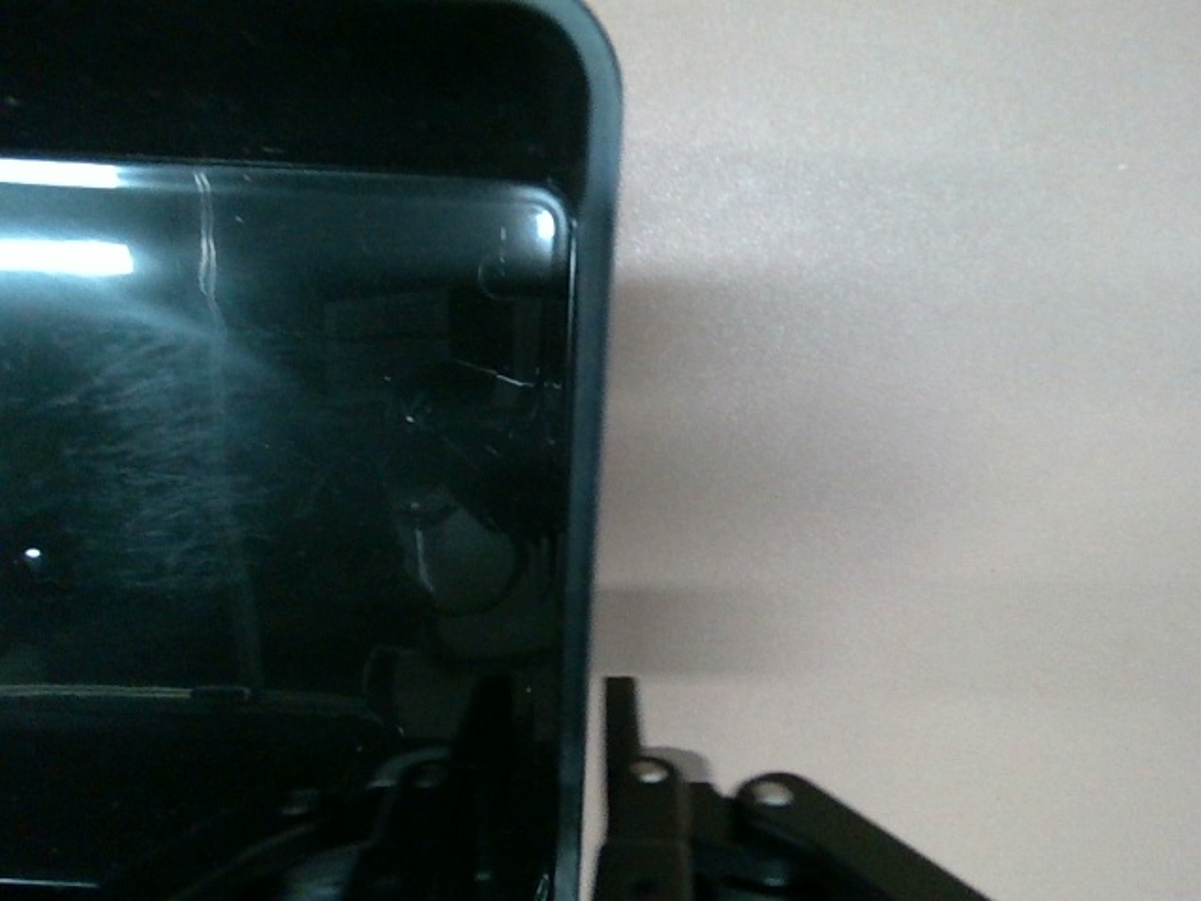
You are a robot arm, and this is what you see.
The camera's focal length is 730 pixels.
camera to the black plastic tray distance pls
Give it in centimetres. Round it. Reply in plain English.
It's 18cm away.
